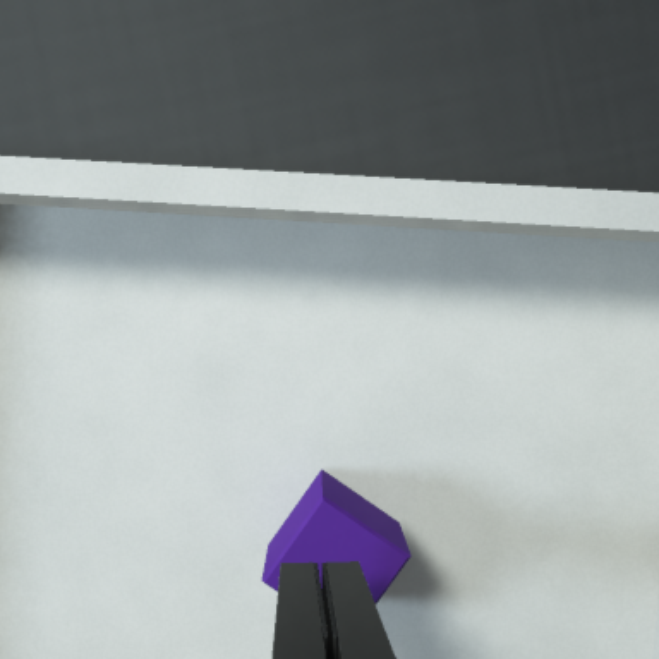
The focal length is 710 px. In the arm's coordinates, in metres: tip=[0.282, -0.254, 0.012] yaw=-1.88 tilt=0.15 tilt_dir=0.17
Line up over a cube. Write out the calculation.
Cube: pixel (338, 536)
Spot straight below the gripper: (319, 564)
Error right in the picture ≈ 0.004 m
Error up in the picture ≈ 0.007 m
Picture right, in the arm's axes = (cos(yaw), sin(yaw)) = (cos(-1.88), sin(-1.88)) = (-0.304, -0.953)
Picture up, in the arm's axes = (-sin(yaw), cos(yaw)) = (0.953, -0.304)
Move = error right × picture right + error up × picture up = 0.004 × (-0.304, -0.953) + 0.007 × (0.953, -0.304) = (0.005, -0.006) m
New position = tip + move = (0.282, -0.254) + (0.005, -0.006) = (0.287, -0.260) m
Distance to move = √(0.005² + (-0.006)²) = 0.008 m
Lined up already (within 0.02 m)? 0.008 < 0.02, so yes
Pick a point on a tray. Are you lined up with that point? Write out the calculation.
Tray: pixel (265, 357)
Spot straight below the gripper: (319, 564)
Error right in the picture ≈ -0.014 m
Error up in the picture ≈ 0.043 m
Picture right, in the arm's axes = (cos(yaw), sin(yaw)) = (cos(-1.88), sin(-1.88)) = (-0.304, -0.953)
Picture up, in the arm's axes = (-sin(yaw), cos(yaw)) = (0.953, -0.304)
Move = error right × picture right + error up × picture up = -0.014 × (-0.304, -0.953) + 0.043 × (0.953, -0.304) = (0.045, 0.000) m
New position = tip + move = (0.282, -0.254) + (0.045, 0.000) = (0.327, -0.254) m
Distance to move = √(0.045² + 0.000²) = 0.045 m
Lined up (within 0.02 m)? 0.045 ≥ 0.02, so no
